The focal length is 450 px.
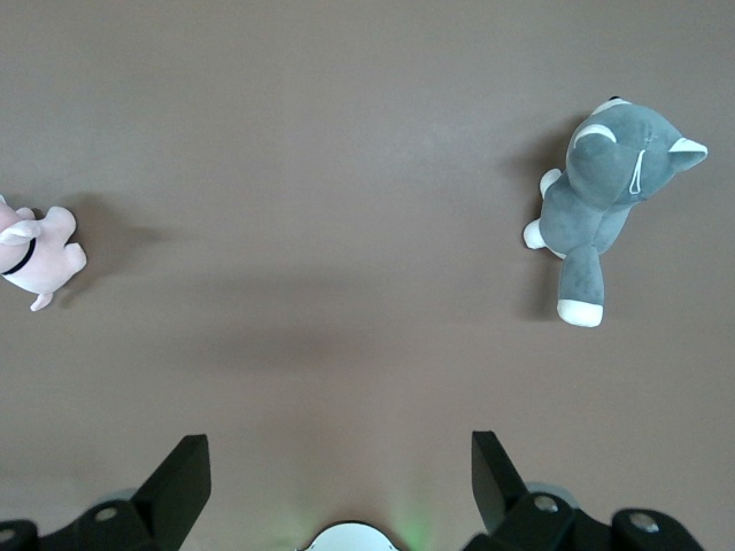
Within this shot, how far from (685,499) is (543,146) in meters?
0.603

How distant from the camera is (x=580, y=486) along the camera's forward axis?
70.1 centimetres

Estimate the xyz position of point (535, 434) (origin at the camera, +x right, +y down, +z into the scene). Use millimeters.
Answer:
(257, 244, 686)

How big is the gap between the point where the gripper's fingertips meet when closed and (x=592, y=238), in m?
0.486

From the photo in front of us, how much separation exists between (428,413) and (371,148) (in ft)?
1.326

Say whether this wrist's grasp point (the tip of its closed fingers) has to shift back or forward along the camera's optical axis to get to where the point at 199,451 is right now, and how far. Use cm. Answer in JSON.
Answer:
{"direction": "back", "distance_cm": 2.3}

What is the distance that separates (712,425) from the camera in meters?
0.678

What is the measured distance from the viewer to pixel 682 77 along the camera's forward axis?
1.931 ft

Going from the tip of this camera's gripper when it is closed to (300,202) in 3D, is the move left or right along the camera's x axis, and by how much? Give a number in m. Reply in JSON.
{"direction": "left", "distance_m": 0.088}

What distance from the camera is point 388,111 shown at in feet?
1.984

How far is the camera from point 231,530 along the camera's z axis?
726mm

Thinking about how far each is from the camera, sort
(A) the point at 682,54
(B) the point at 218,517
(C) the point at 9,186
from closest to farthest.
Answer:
(A) the point at 682,54
(C) the point at 9,186
(B) the point at 218,517

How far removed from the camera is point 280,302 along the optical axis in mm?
655

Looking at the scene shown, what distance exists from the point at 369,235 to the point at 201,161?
0.258 m

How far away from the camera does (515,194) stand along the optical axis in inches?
24.44

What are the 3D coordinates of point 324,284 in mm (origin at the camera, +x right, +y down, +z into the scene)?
(-67, 10, 650)

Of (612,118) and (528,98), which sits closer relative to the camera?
(612,118)

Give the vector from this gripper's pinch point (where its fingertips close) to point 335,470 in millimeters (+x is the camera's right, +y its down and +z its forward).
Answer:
(-44, 247, 540)

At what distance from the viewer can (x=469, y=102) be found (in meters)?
0.600

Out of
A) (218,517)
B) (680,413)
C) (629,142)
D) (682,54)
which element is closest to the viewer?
(629,142)

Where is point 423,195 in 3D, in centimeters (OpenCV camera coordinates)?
(7.4, -11.5, 62.4)

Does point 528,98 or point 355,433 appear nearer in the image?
point 528,98

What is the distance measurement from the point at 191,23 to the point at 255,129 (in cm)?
16.0

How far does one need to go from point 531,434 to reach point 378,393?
0.247 meters

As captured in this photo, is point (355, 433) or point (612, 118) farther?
point (355, 433)

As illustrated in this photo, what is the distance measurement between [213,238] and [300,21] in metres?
0.319

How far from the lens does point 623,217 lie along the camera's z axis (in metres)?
0.538
